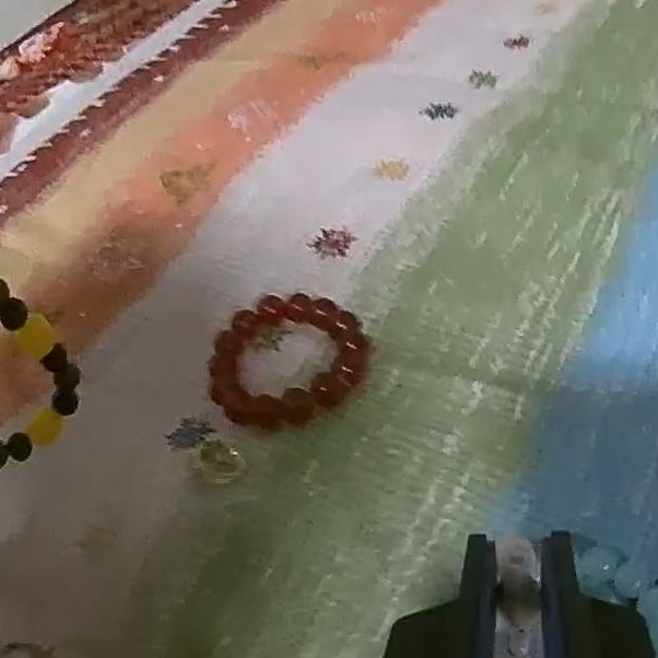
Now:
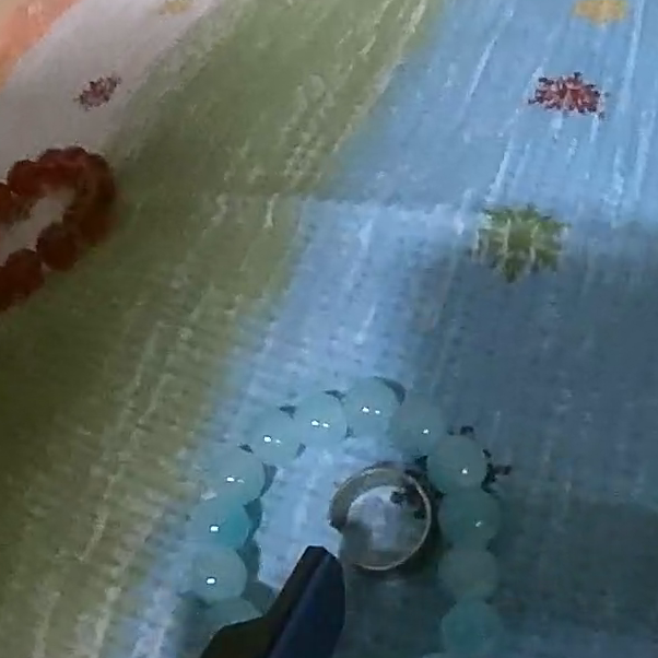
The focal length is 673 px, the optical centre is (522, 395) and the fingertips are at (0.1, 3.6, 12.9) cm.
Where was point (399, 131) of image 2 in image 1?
[608, 353]
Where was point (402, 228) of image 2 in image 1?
[617, 440]
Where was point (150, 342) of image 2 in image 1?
[430, 492]
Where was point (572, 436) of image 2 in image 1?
out of view
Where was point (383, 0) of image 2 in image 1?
[581, 216]
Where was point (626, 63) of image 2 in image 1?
out of view
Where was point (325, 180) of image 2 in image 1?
[557, 387]
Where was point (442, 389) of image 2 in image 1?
[641, 556]
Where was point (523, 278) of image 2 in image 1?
out of view
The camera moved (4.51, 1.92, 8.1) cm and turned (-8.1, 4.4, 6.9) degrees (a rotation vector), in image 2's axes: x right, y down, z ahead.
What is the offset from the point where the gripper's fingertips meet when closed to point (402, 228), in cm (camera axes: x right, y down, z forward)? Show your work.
In image 1: (617, 440)
Lens distortion: small
Corrected for the turn = (617, 440) rotated by (8.1, -4.4, -6.9) degrees = (564, 336)
Shift in x = 564 - 402 = 162 px
Pixels from centre = 564 - 522 = 42 px
Depth = (focal length * move right - pixels from centre * move ahead) / shift = (673 * 4.51 - 42 * 8.1) / 162 = (3035.23 - 340.2) / 162 = 2695.03 / 162 = 16.6 cm
Right of the camera: about -3.1 cm
Down from the camera: about -4.3 cm
From the fingertips = (right, down, depth) - fingertips = (-3.1, -4.3, 16.6) - (0.1, 3.6, 12.9) = (-3.2, -7.9, 3.7) cm
Between the fingers? no
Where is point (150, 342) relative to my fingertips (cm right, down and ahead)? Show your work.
In image 1: (430, 492)
Lens distortion: too large to triangulate
Estimated depth: about 15.1 cm
Right of the camera: about -9.4 cm
Down from the camera: about -1.3 cm
From the fingertips = (right, down, depth) - fingertips = (-9.4, -1.3, 15.1) - (0.1, 3.6, 12.9) = (-9.5, -4.9, 2.2) cm
Between the fingers? no
